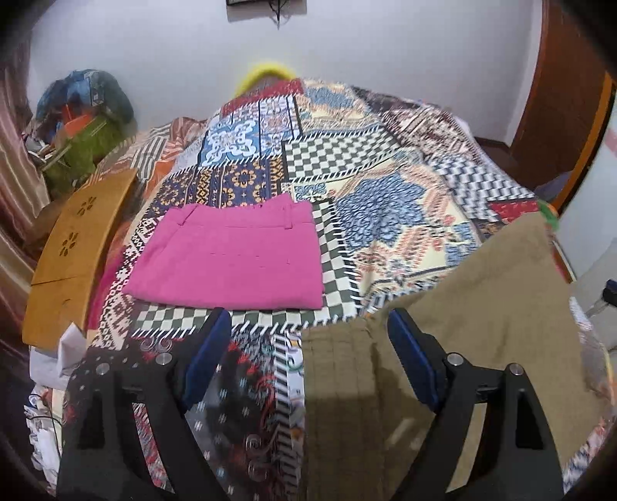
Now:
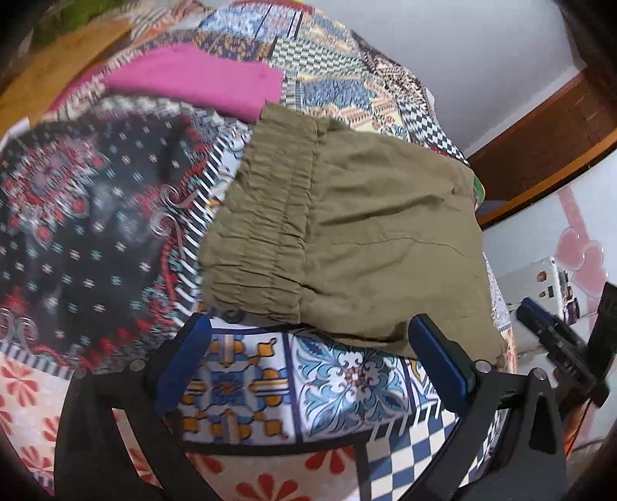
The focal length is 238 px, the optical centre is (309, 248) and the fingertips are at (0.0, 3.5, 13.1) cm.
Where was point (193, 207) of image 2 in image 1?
[279, 444]
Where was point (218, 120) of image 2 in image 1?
[266, 325]
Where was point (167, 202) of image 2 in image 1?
[254, 453]
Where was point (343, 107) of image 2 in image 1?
[393, 240]
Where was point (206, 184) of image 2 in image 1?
[282, 416]
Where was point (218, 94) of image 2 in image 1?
[253, 296]
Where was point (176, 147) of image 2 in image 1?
[238, 394]
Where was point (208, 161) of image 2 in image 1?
[276, 393]
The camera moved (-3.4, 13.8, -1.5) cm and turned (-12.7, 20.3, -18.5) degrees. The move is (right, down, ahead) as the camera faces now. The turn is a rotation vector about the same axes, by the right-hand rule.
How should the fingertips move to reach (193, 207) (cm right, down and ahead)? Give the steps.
Same point in image 1: (279, 444)
Lens distortion: too large to triangulate
Estimated depth ≈ 16.6 cm
Right of the camera ≈ -9.0 cm
Down from the camera ≈ -3.2 cm
Offset = (right, down, depth) - fingertips = (-9.0, -3.2, 16.6) - (0.0, 3.5, 13.1) = (-9.0, -6.7, 3.5) cm
Between the fingers? no
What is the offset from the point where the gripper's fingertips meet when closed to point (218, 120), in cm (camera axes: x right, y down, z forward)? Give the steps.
Same point in image 1: (266, 325)
Lens distortion: too large to triangulate
Estimated depth ≈ 21.8 cm
Right of the camera ≈ -10.0 cm
Down from the camera ≈ -13.9 cm
Offset = (right, down, depth) - fingertips = (-10.0, -13.9, 21.8) - (0.0, 3.5, 13.1) = (-10.0, -17.4, 8.7) cm
Between the fingers? no
